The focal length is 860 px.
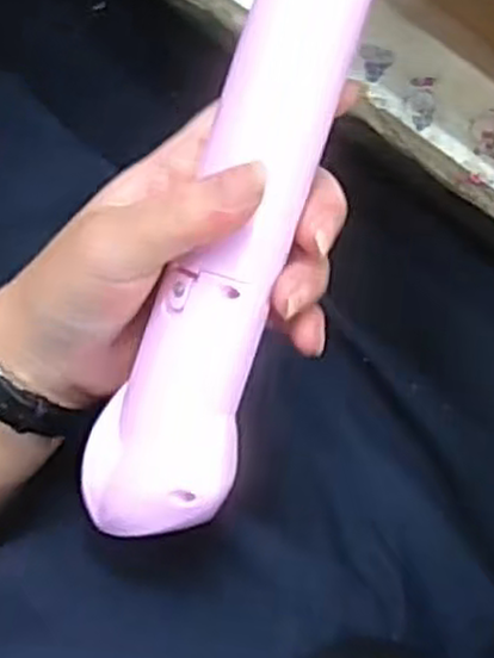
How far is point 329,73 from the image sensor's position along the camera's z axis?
0.873 feet

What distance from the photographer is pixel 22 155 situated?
0.430 metres

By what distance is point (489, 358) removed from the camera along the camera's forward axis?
0.516 meters

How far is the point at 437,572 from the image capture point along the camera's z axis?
417 millimetres

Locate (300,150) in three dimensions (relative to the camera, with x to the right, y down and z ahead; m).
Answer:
(0.017, -0.057, 0.269)

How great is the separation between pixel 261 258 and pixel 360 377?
188 millimetres

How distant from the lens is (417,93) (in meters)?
0.352

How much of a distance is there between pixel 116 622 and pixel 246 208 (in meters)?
0.131

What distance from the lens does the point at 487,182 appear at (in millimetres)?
362

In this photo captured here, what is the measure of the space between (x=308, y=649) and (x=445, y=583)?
138 millimetres

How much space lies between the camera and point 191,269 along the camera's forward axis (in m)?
0.277

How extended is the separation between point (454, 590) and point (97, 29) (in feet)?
1.077

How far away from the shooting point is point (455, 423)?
48.3 cm

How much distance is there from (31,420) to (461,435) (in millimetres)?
255

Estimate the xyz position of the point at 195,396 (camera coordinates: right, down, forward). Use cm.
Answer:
(-1.6, 2.0, 28.5)

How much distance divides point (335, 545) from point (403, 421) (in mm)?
101

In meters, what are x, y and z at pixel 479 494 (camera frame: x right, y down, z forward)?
(0.122, 0.084, 0.471)

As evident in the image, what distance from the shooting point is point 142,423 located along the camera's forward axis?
0.954ft
